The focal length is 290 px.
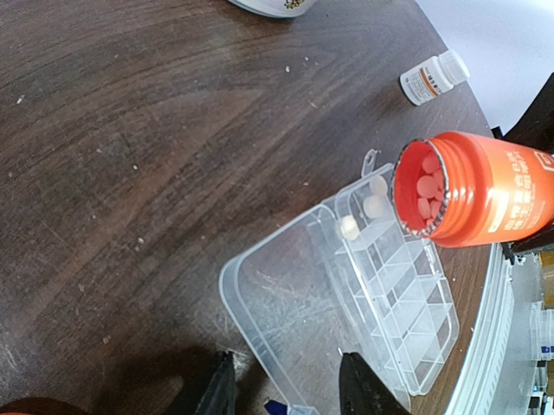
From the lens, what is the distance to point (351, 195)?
0.443 ft

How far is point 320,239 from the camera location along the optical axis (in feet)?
0.42

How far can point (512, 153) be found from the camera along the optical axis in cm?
10.2

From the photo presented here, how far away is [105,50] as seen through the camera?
9.1 centimetres

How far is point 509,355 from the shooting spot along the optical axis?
29.8 cm

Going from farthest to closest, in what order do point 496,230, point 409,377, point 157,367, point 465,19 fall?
point 465,19, point 409,377, point 496,230, point 157,367

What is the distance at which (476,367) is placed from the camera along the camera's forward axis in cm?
22.2

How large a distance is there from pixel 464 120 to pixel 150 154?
394mm

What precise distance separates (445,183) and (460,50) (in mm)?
527

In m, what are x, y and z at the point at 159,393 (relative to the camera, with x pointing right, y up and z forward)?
(-0.042, -0.060, 0.080)

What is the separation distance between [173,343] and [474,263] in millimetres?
282

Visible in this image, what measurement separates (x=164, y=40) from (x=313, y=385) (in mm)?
167

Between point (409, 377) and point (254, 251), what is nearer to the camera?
point (254, 251)

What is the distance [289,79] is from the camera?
0.15m

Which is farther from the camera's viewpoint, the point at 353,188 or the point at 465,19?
the point at 465,19

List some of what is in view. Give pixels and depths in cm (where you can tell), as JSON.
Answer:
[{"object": "small white bottle", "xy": [434, 78], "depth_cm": 20.3}, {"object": "clear pill box", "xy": [407, 298]}]

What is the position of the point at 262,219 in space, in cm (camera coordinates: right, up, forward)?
(-0.9, -0.1, 11.9)

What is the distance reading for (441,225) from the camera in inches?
4.00
